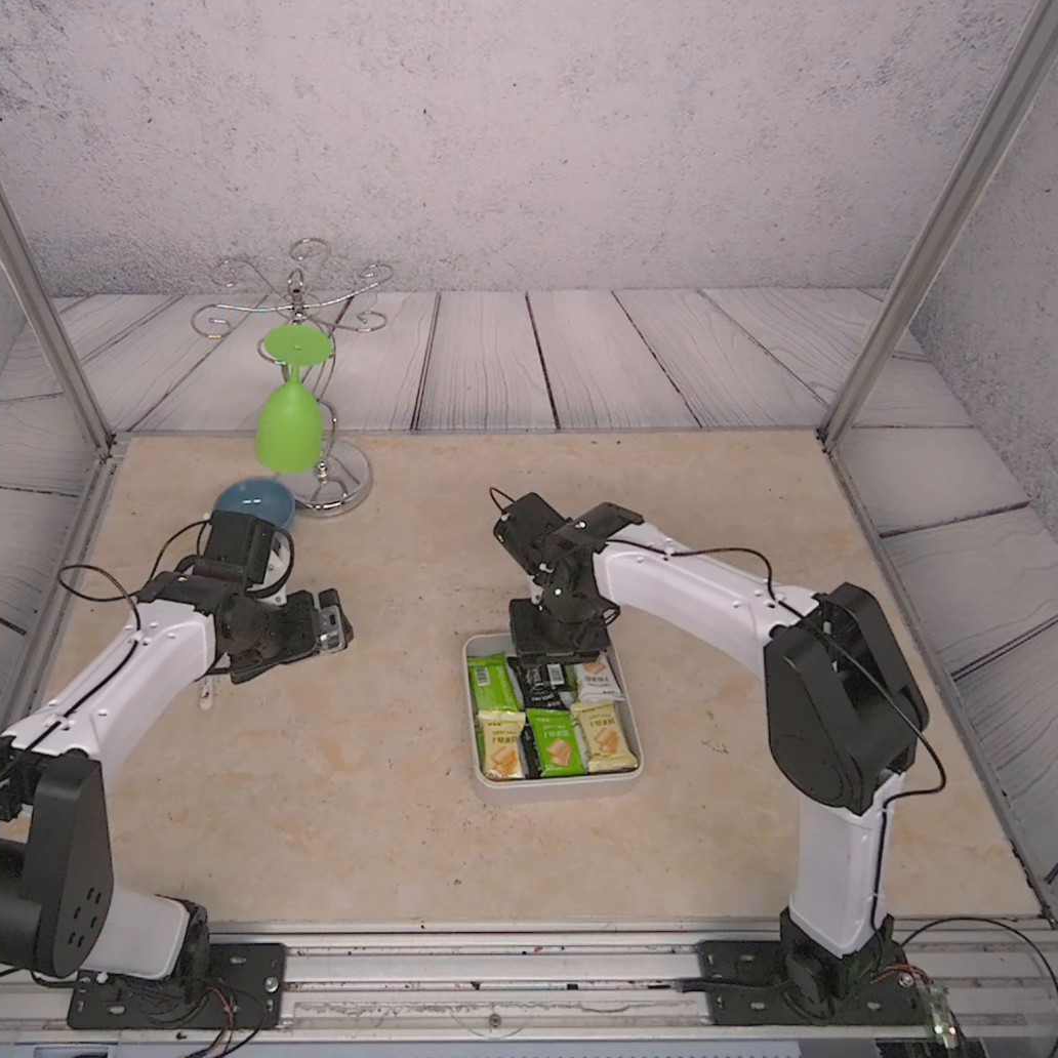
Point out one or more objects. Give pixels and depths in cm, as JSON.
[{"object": "silver wire glass rack", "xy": [339, 483], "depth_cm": 122.1}, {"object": "green plastic wine glass", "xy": [288, 433], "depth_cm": 90.9}]
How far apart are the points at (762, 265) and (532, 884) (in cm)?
83.3
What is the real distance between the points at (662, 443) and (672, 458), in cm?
4.0
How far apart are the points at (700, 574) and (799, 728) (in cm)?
12.9
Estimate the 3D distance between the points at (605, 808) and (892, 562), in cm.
60.4
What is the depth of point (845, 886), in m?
0.590
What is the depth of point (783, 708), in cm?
51.6
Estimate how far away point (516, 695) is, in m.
0.928
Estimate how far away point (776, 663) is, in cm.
50.4
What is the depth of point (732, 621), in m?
0.556
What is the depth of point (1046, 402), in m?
0.851
